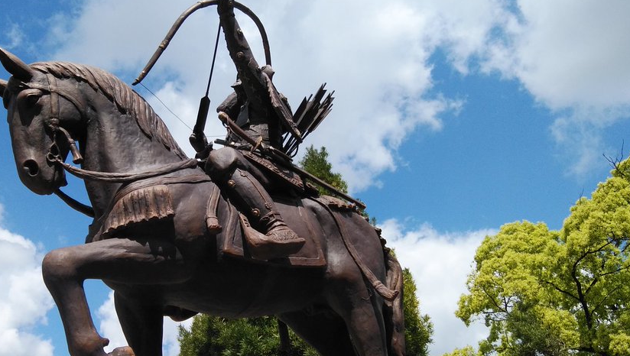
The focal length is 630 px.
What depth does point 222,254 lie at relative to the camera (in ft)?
13.1

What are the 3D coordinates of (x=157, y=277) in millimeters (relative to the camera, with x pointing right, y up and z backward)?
(-971, -613, -3770)

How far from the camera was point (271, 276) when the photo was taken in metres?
4.22

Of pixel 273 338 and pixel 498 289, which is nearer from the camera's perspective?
pixel 273 338

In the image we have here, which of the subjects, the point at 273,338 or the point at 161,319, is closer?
the point at 161,319

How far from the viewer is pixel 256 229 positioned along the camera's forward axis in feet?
13.8

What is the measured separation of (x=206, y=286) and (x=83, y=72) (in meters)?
1.69

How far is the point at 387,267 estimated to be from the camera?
511 centimetres

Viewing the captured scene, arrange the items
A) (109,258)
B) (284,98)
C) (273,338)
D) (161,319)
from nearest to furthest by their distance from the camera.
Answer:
(109,258) < (161,319) < (284,98) < (273,338)

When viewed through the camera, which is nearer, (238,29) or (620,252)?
(238,29)

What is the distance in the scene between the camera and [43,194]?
405 centimetres

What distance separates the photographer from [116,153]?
4.09 meters

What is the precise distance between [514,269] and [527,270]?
0.43 metres

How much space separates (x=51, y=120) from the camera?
3.96m

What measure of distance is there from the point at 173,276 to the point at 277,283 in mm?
773

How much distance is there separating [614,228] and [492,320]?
507 cm

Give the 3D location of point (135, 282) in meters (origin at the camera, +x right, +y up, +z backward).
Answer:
(-1.09, -0.63, -3.72)

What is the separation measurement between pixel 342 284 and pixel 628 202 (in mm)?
22328

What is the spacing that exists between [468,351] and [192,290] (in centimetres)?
1969

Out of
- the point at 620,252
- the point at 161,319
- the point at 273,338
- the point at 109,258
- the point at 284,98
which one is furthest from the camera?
the point at 620,252

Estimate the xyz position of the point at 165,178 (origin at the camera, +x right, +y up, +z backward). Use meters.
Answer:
(-0.98, 0.00, -4.04)

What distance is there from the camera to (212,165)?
4206 millimetres

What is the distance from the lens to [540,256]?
2265 cm
